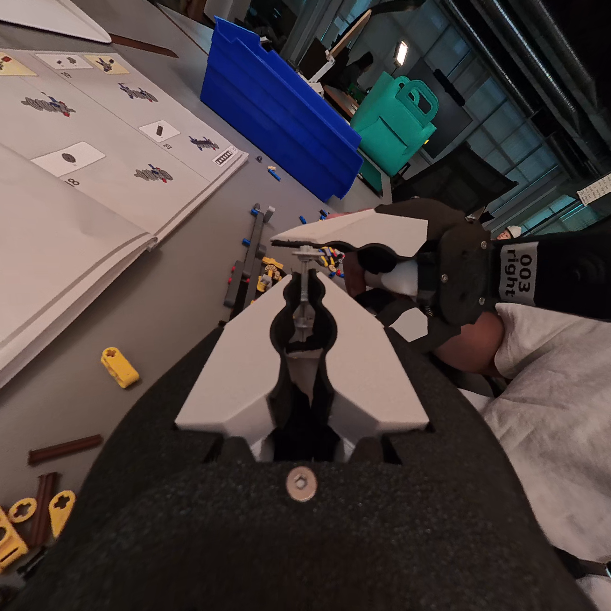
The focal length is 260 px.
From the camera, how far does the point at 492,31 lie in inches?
169.56

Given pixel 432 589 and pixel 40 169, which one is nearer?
pixel 432 589

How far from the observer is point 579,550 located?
19.8 centimetres

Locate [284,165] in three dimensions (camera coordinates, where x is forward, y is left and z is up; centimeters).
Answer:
(46.4, 3.8, 25.4)

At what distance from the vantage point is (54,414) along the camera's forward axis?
12.1 centimetres

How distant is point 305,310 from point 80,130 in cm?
25.8

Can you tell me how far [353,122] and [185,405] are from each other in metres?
1.545

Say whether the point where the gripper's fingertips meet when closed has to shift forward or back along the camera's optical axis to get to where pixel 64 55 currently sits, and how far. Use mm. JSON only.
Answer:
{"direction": "forward", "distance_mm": 112}

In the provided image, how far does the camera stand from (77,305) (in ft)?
0.471

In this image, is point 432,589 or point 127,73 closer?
point 432,589

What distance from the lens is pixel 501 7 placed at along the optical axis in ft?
12.609

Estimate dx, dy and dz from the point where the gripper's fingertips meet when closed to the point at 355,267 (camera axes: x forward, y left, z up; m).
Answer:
(0.080, -0.045, 0.020)

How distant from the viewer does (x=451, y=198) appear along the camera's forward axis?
117.1cm

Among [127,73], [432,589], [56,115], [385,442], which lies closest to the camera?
[432,589]

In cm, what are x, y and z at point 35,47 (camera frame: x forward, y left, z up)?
(25.1, 26.4, 25.3)

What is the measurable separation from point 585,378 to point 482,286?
0.635ft

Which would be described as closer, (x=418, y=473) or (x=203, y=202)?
(x=418, y=473)

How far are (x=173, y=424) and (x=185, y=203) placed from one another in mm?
242

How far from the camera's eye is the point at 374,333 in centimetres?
9.4

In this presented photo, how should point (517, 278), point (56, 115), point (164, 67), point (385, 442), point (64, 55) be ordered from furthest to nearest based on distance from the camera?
point (164, 67), point (64, 55), point (56, 115), point (517, 278), point (385, 442)

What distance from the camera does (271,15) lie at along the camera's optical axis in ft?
14.434

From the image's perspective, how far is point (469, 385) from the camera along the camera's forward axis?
439 millimetres

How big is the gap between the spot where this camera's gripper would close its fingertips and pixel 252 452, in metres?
0.107

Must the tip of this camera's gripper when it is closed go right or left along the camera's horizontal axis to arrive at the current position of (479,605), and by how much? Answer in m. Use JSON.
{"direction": "right", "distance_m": 0.025}

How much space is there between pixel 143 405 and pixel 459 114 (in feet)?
21.460

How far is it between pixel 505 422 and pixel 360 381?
317 mm

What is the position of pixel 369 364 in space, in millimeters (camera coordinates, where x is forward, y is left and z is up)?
(81, -20, -19)
